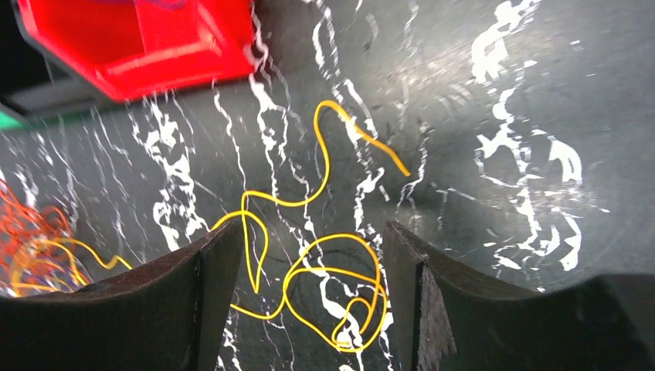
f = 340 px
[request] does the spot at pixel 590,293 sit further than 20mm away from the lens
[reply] yes
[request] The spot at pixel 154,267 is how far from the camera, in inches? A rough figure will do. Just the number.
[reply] 4
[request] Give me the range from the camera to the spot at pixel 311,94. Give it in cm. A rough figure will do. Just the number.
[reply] 23
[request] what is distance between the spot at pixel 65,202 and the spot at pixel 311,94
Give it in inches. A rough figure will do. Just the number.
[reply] 12
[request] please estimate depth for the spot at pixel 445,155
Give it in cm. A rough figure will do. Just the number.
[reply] 21
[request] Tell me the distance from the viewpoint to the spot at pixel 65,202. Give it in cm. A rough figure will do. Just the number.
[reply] 35
